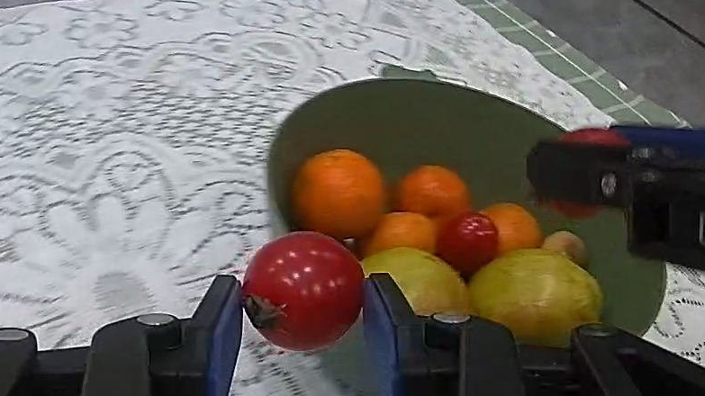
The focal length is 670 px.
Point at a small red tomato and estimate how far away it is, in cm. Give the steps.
Position in the image: (303, 279)
Endpoints: (298, 349), (306, 231)
Size in the image = sqrt((306 - 298)^2 + (349 - 231)^2) = 118 px
True size ≈ 2.8 cm
Depth = focal length * true size / size in the image = 670 * 2.8 / 118 = 15.9 cm
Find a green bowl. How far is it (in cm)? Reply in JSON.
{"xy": [413, 121], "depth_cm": 38.5}
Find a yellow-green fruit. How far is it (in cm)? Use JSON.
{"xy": [538, 295], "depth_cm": 29.1}
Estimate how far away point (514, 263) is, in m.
0.31
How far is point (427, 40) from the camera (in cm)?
61.3
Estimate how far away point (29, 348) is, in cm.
9.5
